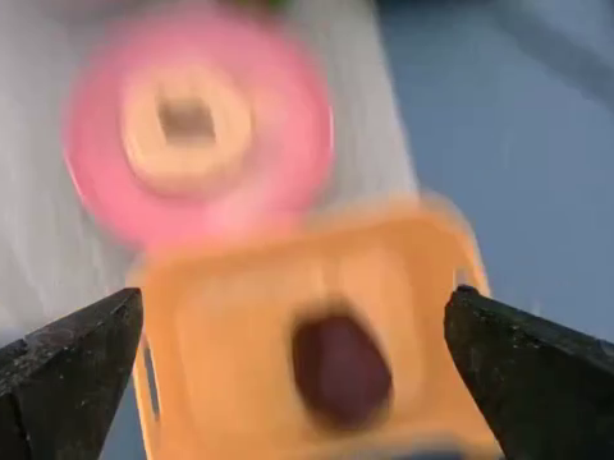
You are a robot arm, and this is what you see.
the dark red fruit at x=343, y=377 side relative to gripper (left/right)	right
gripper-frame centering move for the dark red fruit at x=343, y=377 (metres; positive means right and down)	[0.048, 0.119]
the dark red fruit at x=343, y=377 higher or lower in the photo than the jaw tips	lower
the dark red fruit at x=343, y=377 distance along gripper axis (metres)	0.112
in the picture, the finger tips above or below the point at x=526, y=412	above
